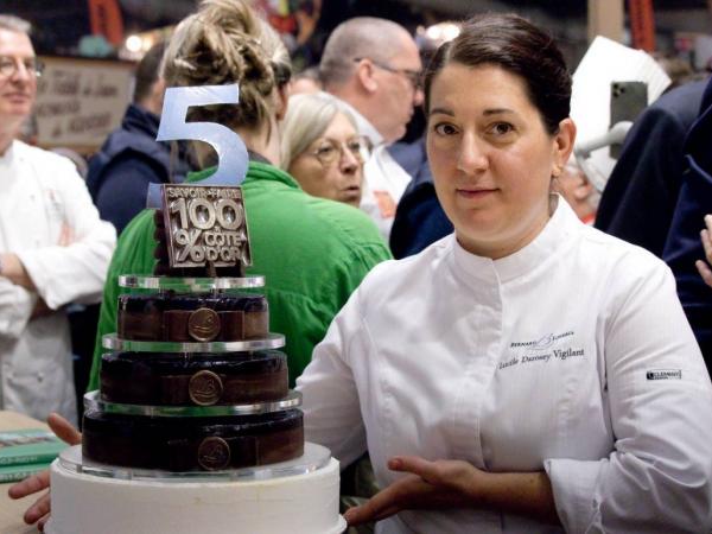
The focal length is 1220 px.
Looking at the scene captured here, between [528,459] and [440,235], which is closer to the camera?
[528,459]

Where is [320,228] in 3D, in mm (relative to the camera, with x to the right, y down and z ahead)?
(-69, -76, 2402)

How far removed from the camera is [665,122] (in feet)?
9.02

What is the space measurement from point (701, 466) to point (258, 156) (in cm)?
112

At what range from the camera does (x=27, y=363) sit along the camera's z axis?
13.0ft

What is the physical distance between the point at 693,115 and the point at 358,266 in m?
0.89

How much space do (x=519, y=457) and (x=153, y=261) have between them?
36.3 inches

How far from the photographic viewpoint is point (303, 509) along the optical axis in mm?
1681

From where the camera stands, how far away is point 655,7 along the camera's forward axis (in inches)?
281

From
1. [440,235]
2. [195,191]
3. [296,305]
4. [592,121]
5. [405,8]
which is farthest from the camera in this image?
[405,8]

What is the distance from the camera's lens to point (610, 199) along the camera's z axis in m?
2.95

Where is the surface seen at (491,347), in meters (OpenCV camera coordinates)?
(0.22, 0.13, 1.96)

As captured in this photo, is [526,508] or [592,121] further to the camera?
[592,121]

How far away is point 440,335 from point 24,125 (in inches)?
174

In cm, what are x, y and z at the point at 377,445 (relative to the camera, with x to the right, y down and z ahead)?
(4, 30, 206)

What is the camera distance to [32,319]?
156 inches

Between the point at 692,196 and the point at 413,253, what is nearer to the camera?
the point at 692,196

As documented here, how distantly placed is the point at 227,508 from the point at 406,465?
15.0 inches

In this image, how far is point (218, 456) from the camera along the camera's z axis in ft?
5.46

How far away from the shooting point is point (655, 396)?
183cm

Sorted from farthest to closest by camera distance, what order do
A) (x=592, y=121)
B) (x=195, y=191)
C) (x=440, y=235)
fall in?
(x=592, y=121) → (x=440, y=235) → (x=195, y=191)

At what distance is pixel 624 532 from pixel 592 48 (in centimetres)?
189

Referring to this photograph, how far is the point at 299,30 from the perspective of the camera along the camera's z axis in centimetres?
720
